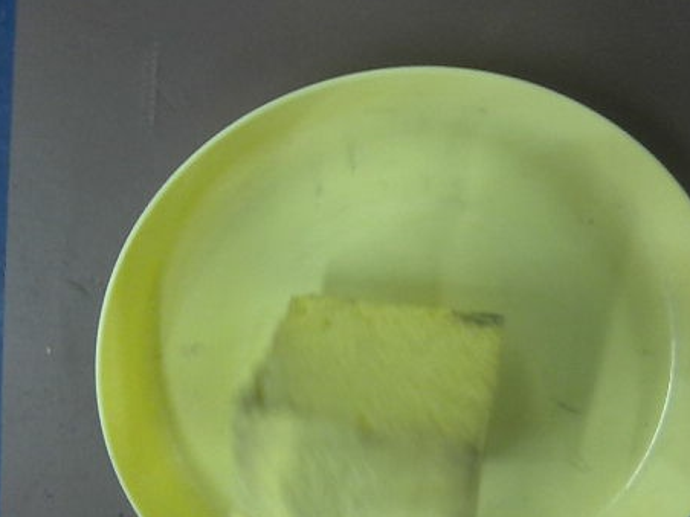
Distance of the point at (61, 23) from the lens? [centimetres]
20.1 centimetres

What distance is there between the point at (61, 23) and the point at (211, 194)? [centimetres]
6.2 centimetres

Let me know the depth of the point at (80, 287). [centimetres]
21.8 centimetres

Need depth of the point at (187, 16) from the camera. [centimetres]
20.0 centimetres

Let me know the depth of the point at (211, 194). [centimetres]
20.1 centimetres

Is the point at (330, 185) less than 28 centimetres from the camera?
yes

